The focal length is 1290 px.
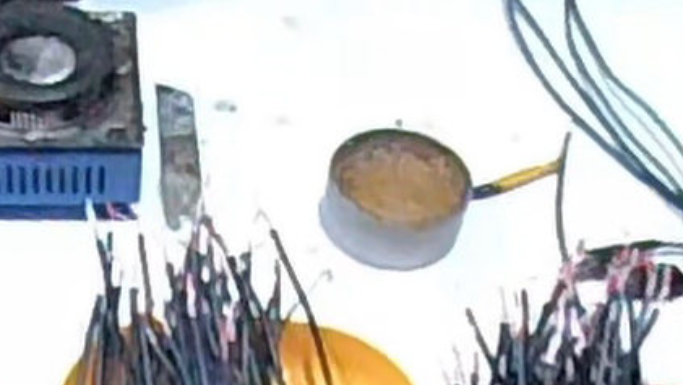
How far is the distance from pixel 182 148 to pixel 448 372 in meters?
0.189

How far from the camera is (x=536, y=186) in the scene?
62.0 cm

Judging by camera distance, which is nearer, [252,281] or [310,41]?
[252,281]

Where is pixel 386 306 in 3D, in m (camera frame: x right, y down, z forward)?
(0.018, 0.044, 0.508)

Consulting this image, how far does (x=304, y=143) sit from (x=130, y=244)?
14.0 cm

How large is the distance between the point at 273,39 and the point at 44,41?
147 millimetres

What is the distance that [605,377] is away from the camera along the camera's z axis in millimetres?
490

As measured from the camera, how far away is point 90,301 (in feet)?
1.591

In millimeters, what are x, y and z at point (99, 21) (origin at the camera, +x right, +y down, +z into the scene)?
(-108, -76, 574)

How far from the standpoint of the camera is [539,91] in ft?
2.178

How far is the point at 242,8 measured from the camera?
69.0 centimetres

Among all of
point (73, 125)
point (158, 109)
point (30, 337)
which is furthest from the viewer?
point (158, 109)

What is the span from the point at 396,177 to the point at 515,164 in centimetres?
8.1

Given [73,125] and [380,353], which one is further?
[73,125]

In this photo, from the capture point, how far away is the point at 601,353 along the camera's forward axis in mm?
496

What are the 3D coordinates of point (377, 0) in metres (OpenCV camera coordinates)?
(0.019, -0.103, 0.706)

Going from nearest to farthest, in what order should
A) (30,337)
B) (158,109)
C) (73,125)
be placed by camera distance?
(30,337), (73,125), (158,109)

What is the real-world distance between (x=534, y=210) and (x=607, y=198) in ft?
0.120

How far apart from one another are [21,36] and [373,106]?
0.180 metres

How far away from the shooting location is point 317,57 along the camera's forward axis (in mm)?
668

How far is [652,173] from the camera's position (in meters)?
0.632

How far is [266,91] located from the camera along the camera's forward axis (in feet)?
2.122
